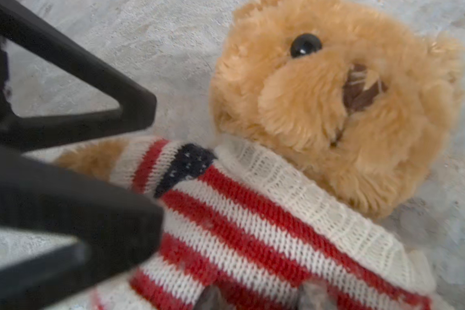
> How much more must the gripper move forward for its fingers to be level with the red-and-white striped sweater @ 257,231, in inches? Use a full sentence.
Along the gripper's pointing direction, the red-and-white striped sweater @ 257,231 lies ahead of the fingertips by 0.6 in.
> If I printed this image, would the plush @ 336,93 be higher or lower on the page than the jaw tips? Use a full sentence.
In the image, the plush @ 336,93 appears higher than the jaw tips.
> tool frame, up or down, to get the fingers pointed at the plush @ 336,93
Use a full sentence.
In the tool frame, the vertical direction toward the plush @ 336,93 is up.
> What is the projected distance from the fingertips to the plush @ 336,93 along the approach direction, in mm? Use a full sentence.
The plush @ 336,93 lies ahead of the gripper tips, along the gripper axis, by 34 mm.
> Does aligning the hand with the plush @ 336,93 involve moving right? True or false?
true
